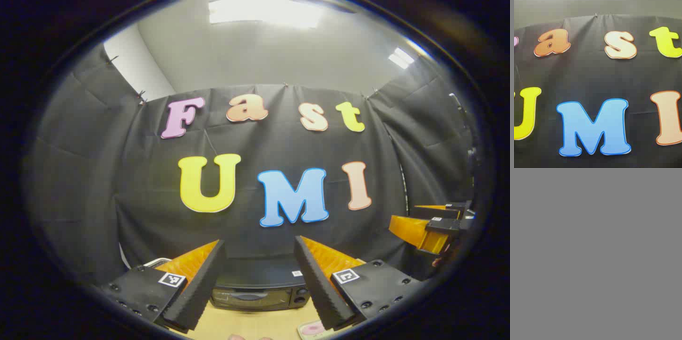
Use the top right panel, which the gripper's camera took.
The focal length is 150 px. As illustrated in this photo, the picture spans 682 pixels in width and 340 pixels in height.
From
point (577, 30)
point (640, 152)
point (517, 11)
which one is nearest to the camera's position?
point (640, 152)

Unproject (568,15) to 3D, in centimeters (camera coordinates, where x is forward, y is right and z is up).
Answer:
(212.3, -45.0, 128.4)

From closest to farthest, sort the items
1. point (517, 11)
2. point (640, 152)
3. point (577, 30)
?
point (640, 152) → point (577, 30) → point (517, 11)

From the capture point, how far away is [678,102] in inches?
25.97

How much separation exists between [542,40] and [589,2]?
1.52 meters

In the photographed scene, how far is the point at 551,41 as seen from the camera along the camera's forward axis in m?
0.87

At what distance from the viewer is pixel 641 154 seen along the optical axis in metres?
0.58

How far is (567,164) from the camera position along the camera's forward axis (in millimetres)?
582

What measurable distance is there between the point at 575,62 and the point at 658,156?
0.68m

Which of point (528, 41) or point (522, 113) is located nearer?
point (522, 113)

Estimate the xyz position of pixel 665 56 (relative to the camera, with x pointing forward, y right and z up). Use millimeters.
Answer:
(772, 379, 193)

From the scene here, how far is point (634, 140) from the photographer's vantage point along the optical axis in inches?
23.89

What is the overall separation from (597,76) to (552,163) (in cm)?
53.7

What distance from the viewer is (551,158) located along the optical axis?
59.5 cm

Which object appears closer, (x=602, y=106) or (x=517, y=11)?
(x=602, y=106)

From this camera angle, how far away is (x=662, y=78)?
71.5cm

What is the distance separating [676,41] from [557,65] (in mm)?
747

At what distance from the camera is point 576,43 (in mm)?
848

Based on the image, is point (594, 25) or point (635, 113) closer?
point (635, 113)

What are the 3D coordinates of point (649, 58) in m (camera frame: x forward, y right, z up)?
(0.771, 0.280, 0.166)

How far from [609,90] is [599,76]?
0.10 metres

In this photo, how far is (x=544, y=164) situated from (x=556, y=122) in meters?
0.25

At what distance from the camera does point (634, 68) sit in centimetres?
74.8
